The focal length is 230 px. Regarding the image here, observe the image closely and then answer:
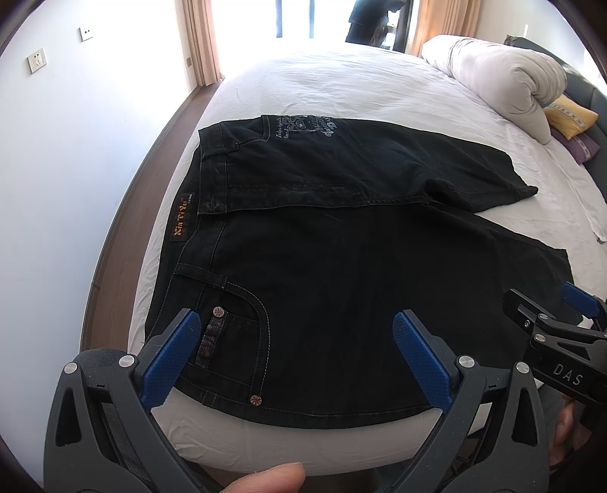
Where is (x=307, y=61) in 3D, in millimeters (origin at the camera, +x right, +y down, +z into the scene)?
(31, -624, 610)

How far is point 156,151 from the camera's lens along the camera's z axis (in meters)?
1.337

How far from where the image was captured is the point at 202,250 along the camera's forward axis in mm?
223

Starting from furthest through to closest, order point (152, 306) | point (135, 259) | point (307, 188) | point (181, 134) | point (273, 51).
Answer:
point (181, 134) → point (135, 259) → point (273, 51) → point (307, 188) → point (152, 306)

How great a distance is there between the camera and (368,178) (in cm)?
28.1

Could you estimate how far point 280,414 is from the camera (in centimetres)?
16.2

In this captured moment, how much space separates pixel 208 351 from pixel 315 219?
0.169 meters

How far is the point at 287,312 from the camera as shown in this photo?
20.5cm

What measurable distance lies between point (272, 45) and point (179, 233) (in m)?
1.046

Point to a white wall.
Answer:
(56,171)

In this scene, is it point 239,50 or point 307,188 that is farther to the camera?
point 239,50

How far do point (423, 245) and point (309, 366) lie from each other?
0.578 feet

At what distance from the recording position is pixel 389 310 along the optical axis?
0.209 m

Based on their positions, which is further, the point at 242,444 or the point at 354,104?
the point at 354,104

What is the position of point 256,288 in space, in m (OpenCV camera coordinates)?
(-0.038, 0.039, 0.212)

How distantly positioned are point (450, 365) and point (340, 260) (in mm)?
170

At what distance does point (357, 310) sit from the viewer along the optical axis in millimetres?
209

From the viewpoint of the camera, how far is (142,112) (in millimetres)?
1001
